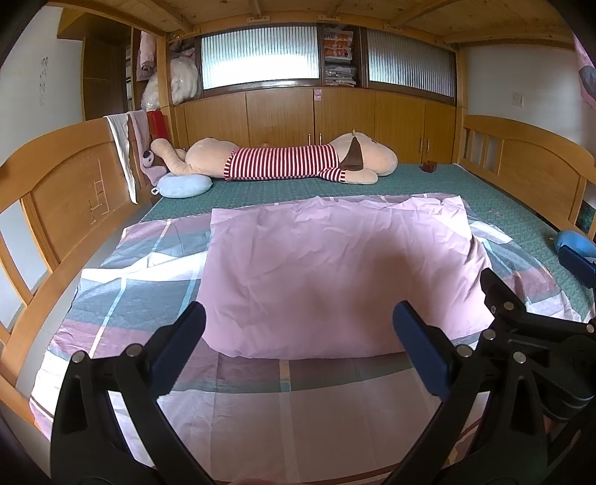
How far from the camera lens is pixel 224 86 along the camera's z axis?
3.465 ft

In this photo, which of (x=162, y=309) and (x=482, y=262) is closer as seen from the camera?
(x=482, y=262)

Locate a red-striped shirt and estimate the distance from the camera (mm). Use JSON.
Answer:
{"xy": [291, 162], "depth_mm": 986}

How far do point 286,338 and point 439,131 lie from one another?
157.4cm

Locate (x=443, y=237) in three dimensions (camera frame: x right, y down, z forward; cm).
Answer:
(22.9, 0.0, 31.1)

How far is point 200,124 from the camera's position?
3.605 feet

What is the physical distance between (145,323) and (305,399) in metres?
0.336

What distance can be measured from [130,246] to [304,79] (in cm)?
119.5

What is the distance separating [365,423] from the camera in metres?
0.195

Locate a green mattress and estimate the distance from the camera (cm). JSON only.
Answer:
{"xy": [447, 183], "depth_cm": 98.5}

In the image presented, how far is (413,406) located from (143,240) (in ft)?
2.649

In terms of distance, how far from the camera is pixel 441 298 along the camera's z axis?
26.8cm

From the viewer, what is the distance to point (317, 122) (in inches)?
45.79

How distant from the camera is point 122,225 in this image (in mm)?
682

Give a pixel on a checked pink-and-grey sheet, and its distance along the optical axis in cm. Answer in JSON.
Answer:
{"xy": [142, 283], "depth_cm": 45.7}

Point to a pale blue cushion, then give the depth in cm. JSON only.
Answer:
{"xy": [184, 184], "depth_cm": 87.4}

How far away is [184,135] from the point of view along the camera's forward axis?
1.117m

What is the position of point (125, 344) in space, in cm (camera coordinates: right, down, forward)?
(-32.8, 20.3, 30.8)

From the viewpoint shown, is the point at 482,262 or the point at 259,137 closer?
the point at 482,262

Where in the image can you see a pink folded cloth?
(335, 275)

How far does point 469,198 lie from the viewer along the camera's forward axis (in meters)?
0.830
